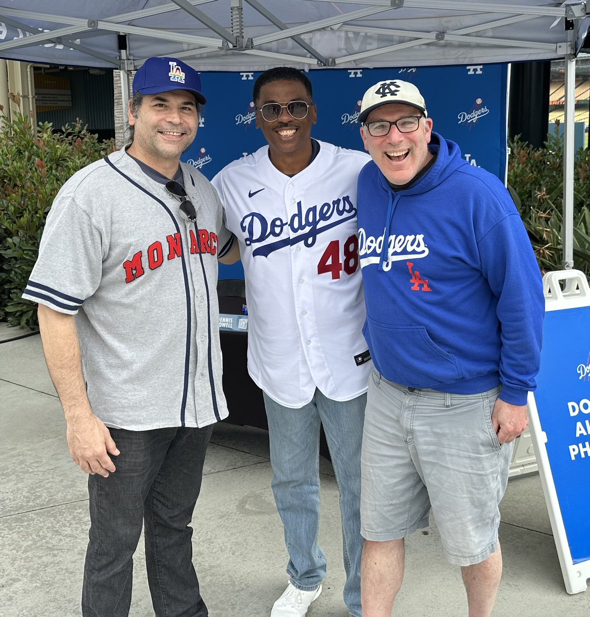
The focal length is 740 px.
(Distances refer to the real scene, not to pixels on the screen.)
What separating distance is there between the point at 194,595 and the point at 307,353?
1.01 meters

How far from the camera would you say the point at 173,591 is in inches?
107

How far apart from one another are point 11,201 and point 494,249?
668 centimetres

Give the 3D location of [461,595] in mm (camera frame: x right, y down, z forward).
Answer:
(694, 1195, 3082)

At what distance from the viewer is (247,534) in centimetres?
363

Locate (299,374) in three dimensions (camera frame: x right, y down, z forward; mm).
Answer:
(17, 241, 2727)

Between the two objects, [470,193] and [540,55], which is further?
[540,55]

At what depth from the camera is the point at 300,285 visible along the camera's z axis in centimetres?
268

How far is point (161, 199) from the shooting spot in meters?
2.36

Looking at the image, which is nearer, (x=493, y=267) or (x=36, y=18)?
(x=493, y=267)

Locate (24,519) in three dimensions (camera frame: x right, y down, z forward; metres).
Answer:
(-1.40, 1.09, 3.82)

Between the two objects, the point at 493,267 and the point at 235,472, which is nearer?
the point at 493,267

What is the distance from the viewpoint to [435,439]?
235cm

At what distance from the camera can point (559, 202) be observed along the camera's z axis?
23.6 ft

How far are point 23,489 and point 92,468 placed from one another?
2160 mm

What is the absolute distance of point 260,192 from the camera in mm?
2760

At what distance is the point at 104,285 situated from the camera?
2.29 meters

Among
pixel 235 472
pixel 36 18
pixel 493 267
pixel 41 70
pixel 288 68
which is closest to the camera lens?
pixel 493 267

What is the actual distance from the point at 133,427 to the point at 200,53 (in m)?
2.72

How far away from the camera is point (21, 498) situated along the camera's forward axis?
4055 mm

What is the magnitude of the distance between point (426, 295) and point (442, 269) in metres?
0.10

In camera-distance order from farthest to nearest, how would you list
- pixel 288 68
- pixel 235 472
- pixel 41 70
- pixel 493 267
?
pixel 41 70 > pixel 235 472 > pixel 288 68 > pixel 493 267

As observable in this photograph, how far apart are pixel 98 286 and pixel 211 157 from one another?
3.07 metres
